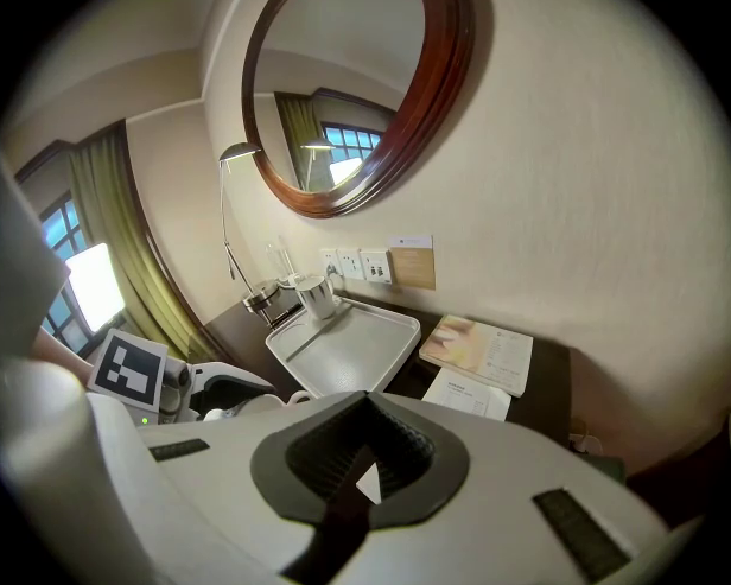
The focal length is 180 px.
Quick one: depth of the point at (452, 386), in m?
0.233 m

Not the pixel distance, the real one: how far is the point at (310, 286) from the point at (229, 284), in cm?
117.5 cm

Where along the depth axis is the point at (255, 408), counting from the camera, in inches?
7.0 in

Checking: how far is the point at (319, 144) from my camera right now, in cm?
35.6 cm

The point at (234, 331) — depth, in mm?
543 mm

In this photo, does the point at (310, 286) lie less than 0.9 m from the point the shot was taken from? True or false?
true

